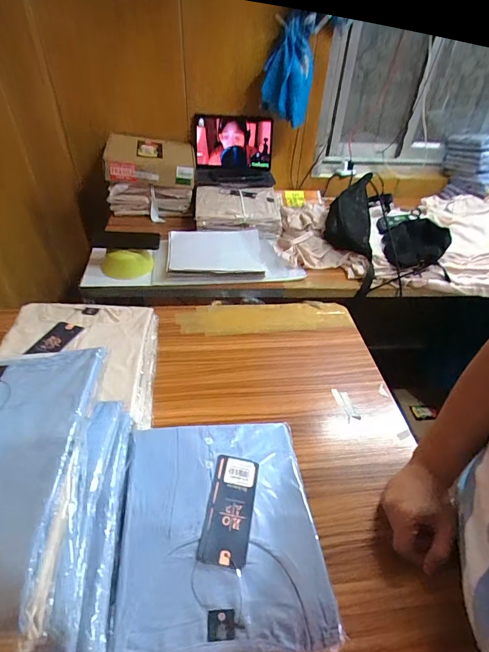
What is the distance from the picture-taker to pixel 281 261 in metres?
1.016

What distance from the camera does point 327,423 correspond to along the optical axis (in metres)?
0.643

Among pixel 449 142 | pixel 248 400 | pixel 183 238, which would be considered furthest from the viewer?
pixel 449 142

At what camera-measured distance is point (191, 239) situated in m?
1.063

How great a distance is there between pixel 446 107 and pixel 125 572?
6.077 ft

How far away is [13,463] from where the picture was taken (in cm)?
29.8

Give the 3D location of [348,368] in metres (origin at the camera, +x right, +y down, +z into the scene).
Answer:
(0.211, 0.086, 0.748)

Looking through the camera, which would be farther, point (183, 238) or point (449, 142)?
point (449, 142)

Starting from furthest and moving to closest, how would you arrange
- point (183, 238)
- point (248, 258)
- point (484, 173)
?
point (484, 173) > point (248, 258) > point (183, 238)

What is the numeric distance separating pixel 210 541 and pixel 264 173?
1207 mm

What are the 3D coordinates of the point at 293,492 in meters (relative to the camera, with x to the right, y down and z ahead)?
(0.060, 0.202, 0.446)

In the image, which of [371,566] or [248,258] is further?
[248,258]

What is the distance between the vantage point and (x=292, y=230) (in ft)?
3.662

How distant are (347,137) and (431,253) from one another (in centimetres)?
73.9

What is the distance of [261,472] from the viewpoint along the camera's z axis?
18.14 inches

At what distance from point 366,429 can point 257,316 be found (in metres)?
0.337

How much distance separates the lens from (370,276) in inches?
38.44

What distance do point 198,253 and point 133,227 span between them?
26.5 cm

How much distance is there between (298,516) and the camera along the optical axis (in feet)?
1.391

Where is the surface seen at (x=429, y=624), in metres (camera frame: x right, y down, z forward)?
(0.219, 0.353, 0.435)

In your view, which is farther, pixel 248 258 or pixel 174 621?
pixel 248 258

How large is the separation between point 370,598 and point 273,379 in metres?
0.363

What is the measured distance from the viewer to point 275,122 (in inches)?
47.05
